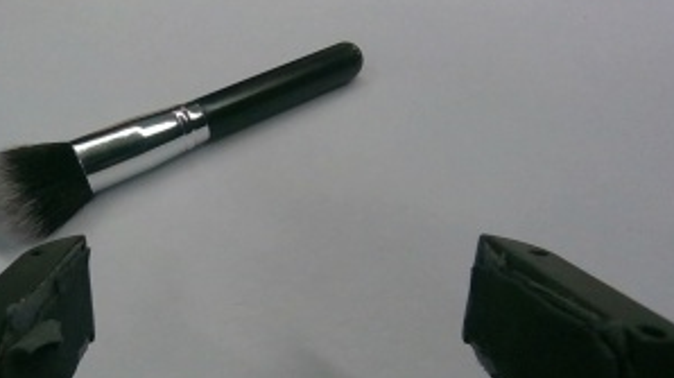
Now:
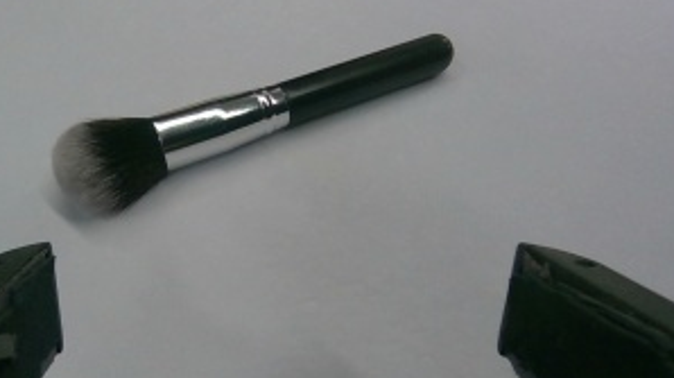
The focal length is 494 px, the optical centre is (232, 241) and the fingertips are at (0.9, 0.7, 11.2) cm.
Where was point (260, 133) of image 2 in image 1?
[182, 148]
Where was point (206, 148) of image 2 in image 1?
[129, 167]
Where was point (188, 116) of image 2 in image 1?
[108, 137]
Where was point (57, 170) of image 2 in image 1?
out of view
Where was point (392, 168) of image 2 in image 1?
[315, 171]
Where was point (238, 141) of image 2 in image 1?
[160, 158]
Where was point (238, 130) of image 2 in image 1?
[159, 147]
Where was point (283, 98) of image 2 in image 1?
[202, 113]
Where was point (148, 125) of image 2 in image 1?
[67, 149]
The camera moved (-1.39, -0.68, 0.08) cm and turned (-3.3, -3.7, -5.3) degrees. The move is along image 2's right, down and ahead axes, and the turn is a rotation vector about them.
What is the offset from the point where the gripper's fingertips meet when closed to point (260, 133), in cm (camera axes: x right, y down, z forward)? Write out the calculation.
Same point in image 1: (182, 148)
Lens distortion: small
With the camera's turn undone = (182, 148) rotated by (3.3, 3.7, 5.3) degrees = (224, 116)
Parallax in x = 224 − 260 = -36 px
Pixels from centre = 224 − 232 = -8 px
Depth = (focal length × move right − pixels from centre × move ahead) ÷ parallax = (494 × (-1.39) − (-8) × 0.08) ÷ (-36) = (-686.66 − (-0.64)) ÷ (-36) = -686.02 ÷ (-36) = 19.1 cm
Right of the camera = (x − centre x) × depth ÷ focal length = (260 − 232) × 19.1 ÷ 494 = 1.1 cm
Down from the camera = (y − centre y) × depth ÷ focal length = (133 − 241) × 19.1 ÷ 494 = -4.2 cm
Offset = (right, down, depth) − fingertips = (1.1, -4.2, 19.1) − (0.9, 0.7, 11.2) = (0.2, -4.9, 7.9) cm
Is that point where the fingertips would close? no
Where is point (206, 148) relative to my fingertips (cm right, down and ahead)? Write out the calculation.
Same point in image 1: (129, 167)
Lens distortion: small
With the camera's turn undone = (129, 167) rotated by (3.3, 3.7, 5.3) degrees = (169, 131)
Parallax in x = 169 − 206 = -37 px
Pixels from centre = 169 − 232 = -63 px
Depth = (focal length × move right − pixels from centre × move ahead) ÷ parallax = (494 × (-1.39) − (-63) × 0.08) ÷ (-37) = (-686.66 − (-5.04)) ÷ (-37) = -681.62 ÷ (-37) = 18.4 cm
Right of the camera = (x − centre x) × depth ÷ focal length = (206 − 232) × 18.4 ÷ 494 = -1.0 cm
Down from the camera = (y − centre y) × depth ÷ focal length = (148 − 241) × 18.4 ÷ 494 = -3.5 cm
Offset = (right, down, depth) − fingertips = (-1.0, -3.5, 18.4) − (0.9, 0.7, 11.2) = (-1.9, -4.2, 7.2) cm
Is that point where the fingertips would close? no
